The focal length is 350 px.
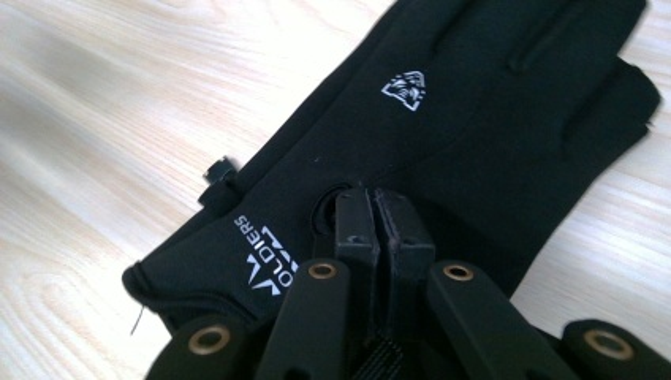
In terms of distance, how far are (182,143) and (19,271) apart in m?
0.102

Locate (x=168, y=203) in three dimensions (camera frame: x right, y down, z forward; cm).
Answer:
(-7.8, 0.6, 16.0)

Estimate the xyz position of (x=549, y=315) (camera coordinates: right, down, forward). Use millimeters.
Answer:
(72, 42, 114)

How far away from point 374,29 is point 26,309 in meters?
0.203

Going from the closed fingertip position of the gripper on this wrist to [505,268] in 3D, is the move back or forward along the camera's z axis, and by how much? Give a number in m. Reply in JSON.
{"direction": "back", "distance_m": 0.022}

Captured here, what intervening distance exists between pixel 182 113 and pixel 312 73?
6.9 centimetres

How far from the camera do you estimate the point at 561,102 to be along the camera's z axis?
3.85 inches

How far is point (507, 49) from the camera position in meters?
0.106

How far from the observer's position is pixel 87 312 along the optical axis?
0.502 feet

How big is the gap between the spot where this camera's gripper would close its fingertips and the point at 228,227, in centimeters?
4.5

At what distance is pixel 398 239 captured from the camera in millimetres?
70

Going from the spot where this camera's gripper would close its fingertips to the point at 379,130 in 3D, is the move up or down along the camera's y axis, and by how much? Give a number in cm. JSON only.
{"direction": "up", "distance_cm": 2.6}

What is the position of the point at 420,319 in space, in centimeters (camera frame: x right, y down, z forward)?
(1.8, 2.7, 7.1)

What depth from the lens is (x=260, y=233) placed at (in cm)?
11.1

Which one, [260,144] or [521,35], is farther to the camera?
[260,144]

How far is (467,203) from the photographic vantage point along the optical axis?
9.4 centimetres

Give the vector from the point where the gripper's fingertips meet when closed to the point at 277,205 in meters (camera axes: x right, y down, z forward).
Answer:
(-0.028, -0.001, 0.004)

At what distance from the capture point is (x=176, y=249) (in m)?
0.113

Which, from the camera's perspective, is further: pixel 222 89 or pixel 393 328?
pixel 222 89

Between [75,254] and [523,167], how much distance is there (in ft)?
0.633

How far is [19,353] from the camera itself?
154 mm

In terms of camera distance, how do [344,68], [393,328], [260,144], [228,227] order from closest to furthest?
1. [393,328]
2. [228,227]
3. [344,68]
4. [260,144]

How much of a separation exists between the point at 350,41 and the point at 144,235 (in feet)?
0.433

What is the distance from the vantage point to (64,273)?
0.162 metres

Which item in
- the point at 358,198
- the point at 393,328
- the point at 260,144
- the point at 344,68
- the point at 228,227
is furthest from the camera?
the point at 260,144

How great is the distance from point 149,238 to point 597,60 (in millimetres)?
182

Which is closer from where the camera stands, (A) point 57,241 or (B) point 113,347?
(B) point 113,347
